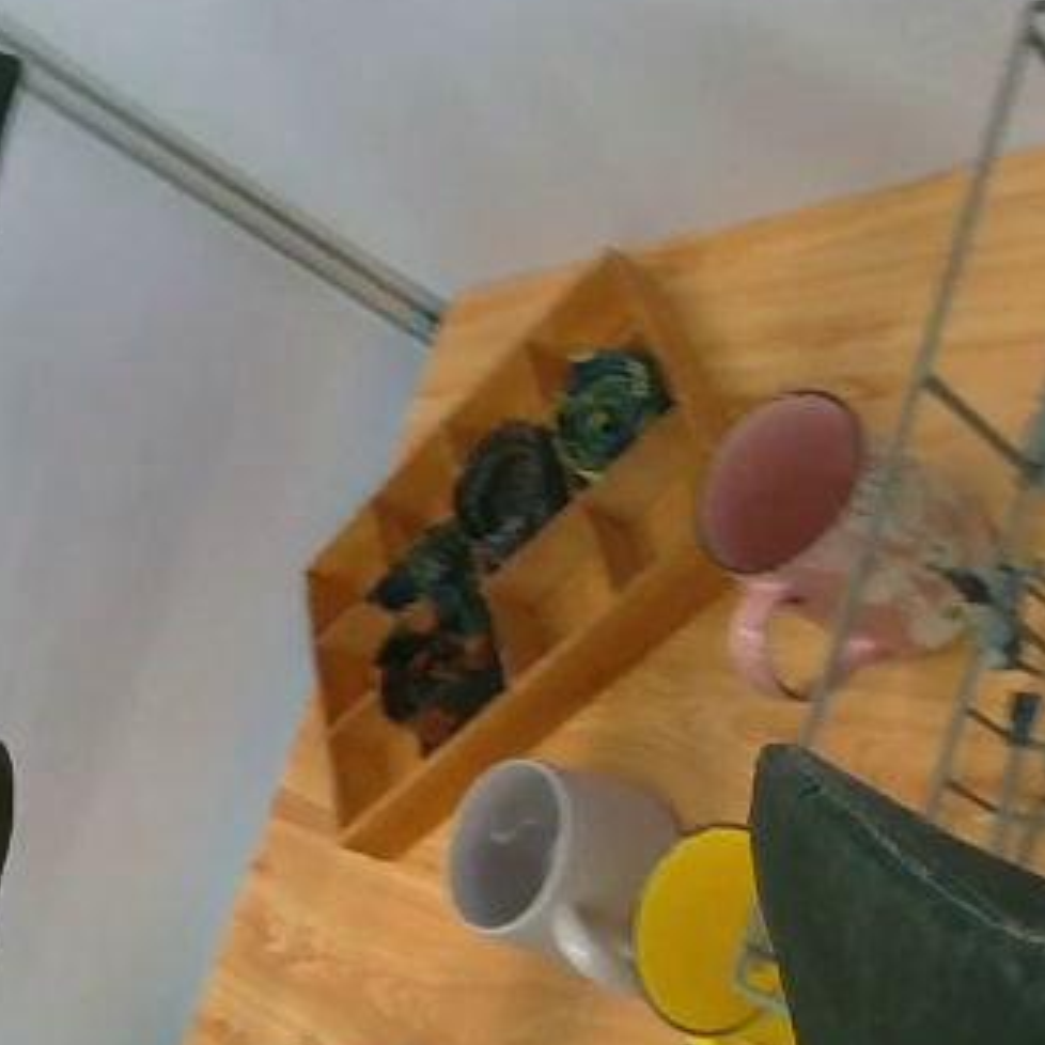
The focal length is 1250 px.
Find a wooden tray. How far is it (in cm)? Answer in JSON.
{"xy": [613, 572], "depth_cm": 72.1}
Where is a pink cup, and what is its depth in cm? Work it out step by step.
Pixel: (799, 472)
Endpoints: (788, 396), (887, 660)
Size in the image = √((887 − 788)² + (660 − 396)²) = 282 px
Real size ≈ 13.2 cm
Distance from the camera = focal length × real size ÷ size in the image = 1250 × 13.2 ÷ 282 = 58.5 cm
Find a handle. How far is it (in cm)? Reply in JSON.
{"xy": [770, 594], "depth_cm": 52.6}
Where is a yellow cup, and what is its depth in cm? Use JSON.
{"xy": [700, 899], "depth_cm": 54.2}
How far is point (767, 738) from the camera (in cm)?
63.8
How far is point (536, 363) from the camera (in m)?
0.86
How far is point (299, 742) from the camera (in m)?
0.99
